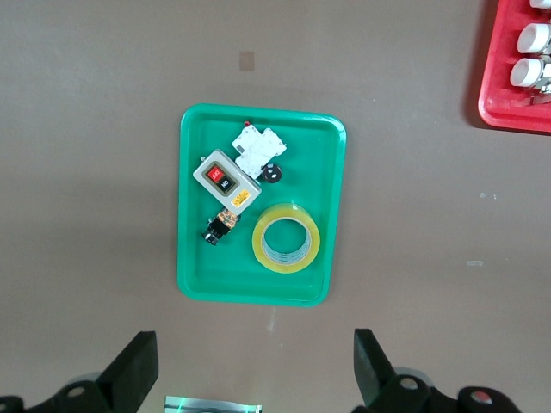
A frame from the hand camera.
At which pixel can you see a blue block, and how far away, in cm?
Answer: I can't answer that: there isn't a blue block in the photo.
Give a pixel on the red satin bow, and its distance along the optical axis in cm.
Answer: I'd need a view that shows the red satin bow, and this one doesn't.
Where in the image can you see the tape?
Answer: (286, 238)
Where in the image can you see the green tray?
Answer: (185, 216)
